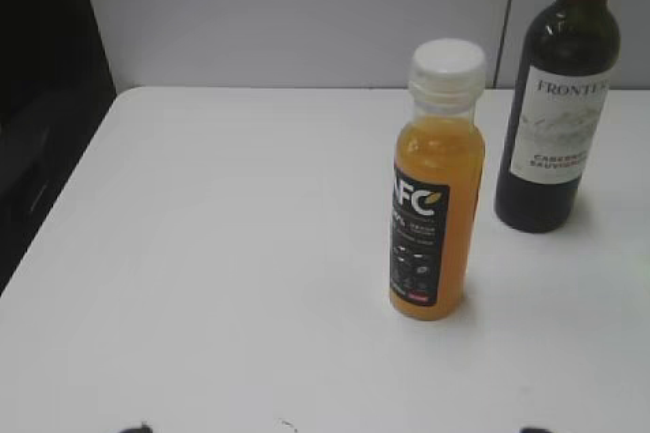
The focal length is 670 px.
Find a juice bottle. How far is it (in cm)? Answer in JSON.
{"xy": [436, 184], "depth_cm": 38.2}
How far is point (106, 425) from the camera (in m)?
0.414
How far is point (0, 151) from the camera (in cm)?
71.0
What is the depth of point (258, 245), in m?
0.528
